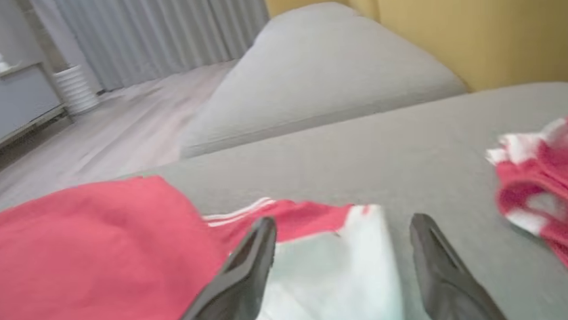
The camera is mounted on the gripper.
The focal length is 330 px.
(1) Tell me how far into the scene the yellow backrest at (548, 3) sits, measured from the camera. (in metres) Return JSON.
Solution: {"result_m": 0.435}
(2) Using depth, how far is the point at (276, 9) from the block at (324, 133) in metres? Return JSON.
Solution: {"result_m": null}
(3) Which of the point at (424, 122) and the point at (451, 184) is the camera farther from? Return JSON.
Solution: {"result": "point at (424, 122)"}
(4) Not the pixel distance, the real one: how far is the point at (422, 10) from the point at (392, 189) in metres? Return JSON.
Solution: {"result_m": 0.750}
